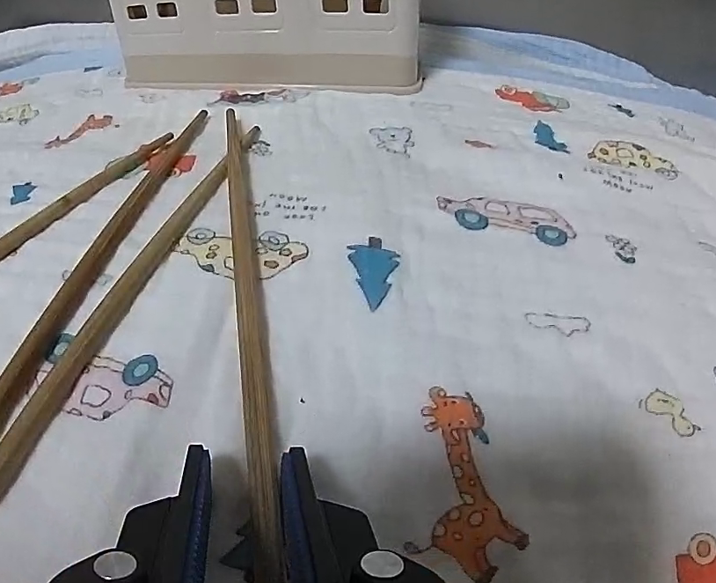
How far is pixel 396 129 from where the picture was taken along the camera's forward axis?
0.263m

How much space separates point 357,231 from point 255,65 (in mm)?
160

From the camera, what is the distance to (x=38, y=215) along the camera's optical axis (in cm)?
20.3

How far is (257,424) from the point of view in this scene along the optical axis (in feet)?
0.444

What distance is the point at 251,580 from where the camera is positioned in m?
0.106

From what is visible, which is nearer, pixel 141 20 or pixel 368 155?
pixel 368 155

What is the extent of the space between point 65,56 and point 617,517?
46.8cm

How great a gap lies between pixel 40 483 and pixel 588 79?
400 millimetres

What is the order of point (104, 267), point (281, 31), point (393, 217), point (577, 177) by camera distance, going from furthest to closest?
point (281, 31), point (577, 177), point (393, 217), point (104, 267)

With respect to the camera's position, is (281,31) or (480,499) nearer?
(480,499)

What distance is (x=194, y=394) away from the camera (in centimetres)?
14.3

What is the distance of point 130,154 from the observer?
0.779ft

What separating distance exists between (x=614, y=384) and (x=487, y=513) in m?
0.061

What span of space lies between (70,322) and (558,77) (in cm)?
34.5

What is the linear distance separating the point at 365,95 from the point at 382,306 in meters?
0.169

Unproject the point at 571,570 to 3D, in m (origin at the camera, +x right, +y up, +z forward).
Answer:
(0.054, -0.063, 0.110)

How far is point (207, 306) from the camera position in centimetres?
16.8

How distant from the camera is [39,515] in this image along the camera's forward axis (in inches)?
4.35

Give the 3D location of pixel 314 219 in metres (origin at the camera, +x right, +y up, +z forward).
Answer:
(-0.016, 0.027, 0.203)

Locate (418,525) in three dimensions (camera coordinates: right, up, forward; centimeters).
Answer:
(1.6, -5.4, 11.9)

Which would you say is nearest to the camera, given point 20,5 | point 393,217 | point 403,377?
point 403,377

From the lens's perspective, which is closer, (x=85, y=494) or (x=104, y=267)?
(x=85, y=494)

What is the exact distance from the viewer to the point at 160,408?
0.138 meters
